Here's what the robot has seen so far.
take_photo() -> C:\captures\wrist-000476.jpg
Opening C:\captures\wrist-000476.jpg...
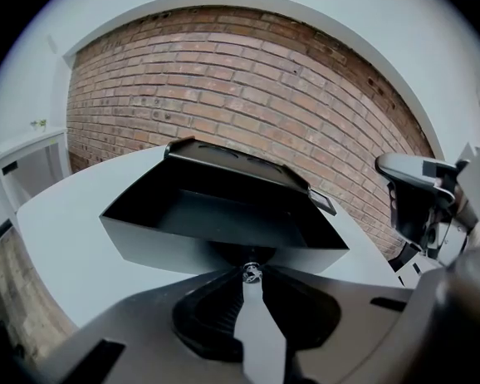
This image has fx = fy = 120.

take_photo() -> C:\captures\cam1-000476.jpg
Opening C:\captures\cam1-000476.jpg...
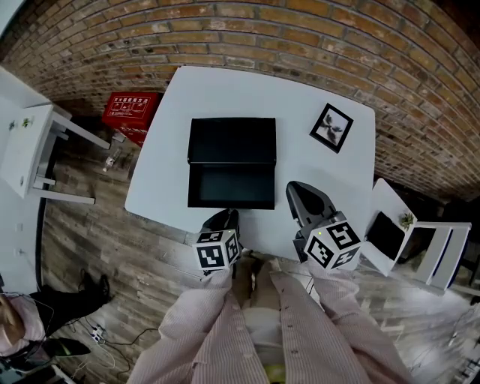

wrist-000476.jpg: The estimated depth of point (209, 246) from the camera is 4.1 inches.
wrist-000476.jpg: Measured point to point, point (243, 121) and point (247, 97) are 3.9 inches apart.
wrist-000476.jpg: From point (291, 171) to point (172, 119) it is 22.4 inches.
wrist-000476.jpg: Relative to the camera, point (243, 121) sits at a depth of 19.0 inches.
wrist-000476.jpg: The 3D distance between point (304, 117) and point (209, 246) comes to 22.3 inches.
